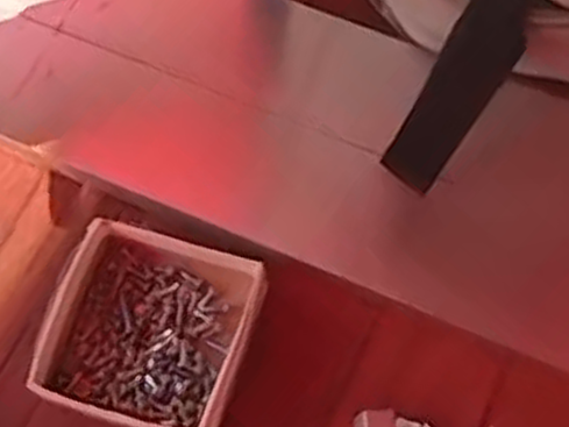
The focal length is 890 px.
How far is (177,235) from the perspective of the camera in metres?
0.497

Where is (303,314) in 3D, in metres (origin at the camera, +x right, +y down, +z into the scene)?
(0.011, 0.056, 0.498)

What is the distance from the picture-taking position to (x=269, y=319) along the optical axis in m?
0.498

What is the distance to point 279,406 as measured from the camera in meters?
0.481

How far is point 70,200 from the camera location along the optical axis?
0.525m

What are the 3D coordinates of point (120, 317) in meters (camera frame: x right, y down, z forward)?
(-0.090, 0.057, 0.494)

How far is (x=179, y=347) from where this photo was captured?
1.590 ft

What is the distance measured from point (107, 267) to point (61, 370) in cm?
6.1

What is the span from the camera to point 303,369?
48.8cm

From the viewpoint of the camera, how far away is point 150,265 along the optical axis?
0.505 metres

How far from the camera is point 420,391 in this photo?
18.76 inches

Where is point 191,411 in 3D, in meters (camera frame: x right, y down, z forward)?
(-0.049, 0.103, 0.472)

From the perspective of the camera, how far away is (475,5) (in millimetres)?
365
